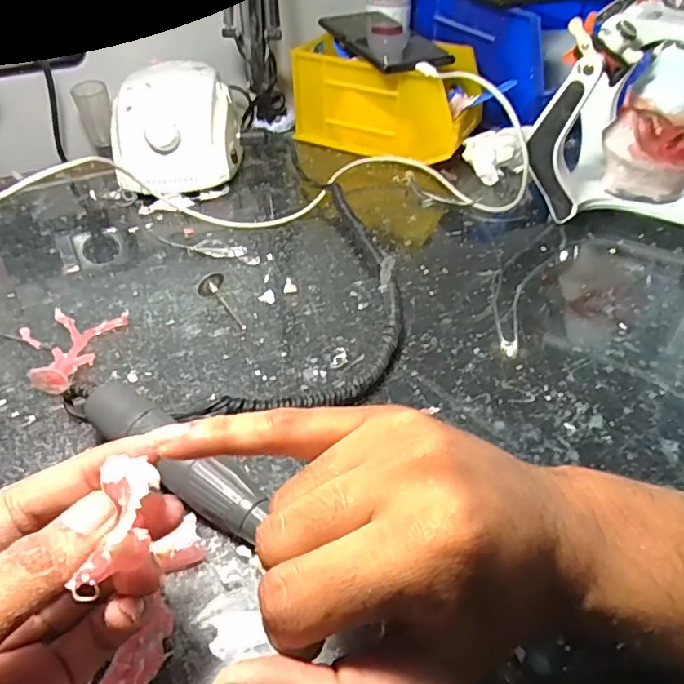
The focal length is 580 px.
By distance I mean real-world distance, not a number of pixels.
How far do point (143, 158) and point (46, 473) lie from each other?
0.365 metres

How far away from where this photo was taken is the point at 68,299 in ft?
1.334

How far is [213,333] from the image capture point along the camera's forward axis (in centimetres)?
38.3

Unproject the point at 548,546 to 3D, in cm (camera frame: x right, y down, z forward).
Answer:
(6.5, 6.5, 18.4)

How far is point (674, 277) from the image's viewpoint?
437mm

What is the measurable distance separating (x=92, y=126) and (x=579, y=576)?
0.541m

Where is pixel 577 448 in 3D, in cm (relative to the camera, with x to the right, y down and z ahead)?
(12.9, 5.8, 31.7)

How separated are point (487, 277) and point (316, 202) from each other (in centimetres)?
16.8

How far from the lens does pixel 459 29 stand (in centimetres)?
63.0

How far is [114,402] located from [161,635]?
119mm

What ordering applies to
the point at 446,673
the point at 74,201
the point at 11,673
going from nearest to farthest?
the point at 446,673
the point at 11,673
the point at 74,201

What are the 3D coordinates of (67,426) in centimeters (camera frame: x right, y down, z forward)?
(-15.2, 4.7, 32.1)

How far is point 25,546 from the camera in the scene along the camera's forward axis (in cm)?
17.8

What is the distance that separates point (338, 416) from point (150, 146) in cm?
38.6

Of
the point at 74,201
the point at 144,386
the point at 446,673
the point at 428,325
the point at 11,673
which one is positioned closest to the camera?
the point at 446,673

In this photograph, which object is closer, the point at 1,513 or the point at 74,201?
the point at 1,513

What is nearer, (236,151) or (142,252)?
(142,252)

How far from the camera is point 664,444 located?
0.319 metres

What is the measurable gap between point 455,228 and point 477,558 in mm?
372

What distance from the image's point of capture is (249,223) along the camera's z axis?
48.5 centimetres

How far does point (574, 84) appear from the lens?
40.6cm

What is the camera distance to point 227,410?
323 millimetres

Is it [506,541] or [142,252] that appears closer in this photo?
[506,541]
